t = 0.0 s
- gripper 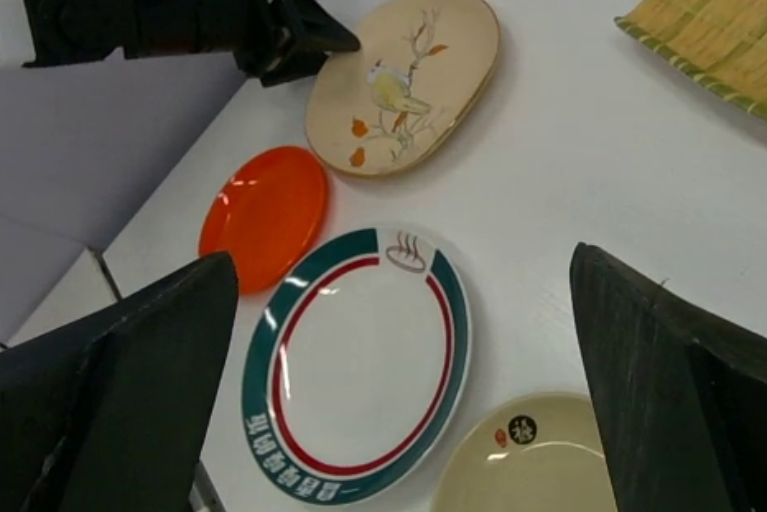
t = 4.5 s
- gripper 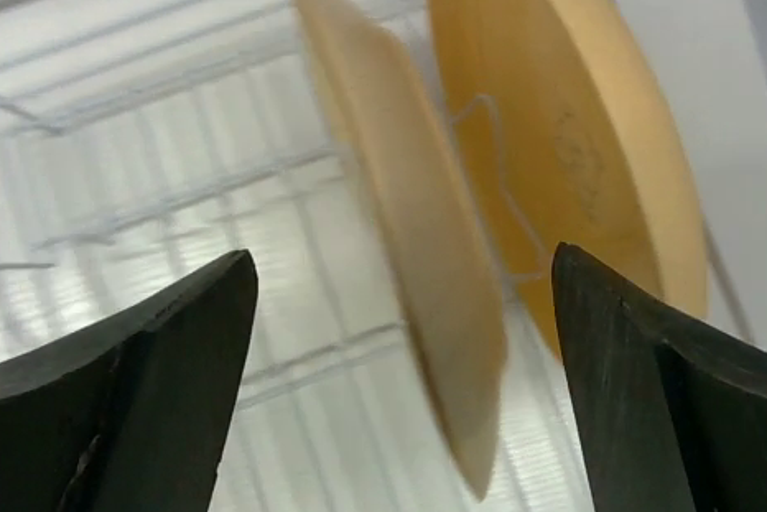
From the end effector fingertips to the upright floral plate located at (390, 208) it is 13 mm.
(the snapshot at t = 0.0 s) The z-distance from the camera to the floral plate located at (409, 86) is 584 mm.
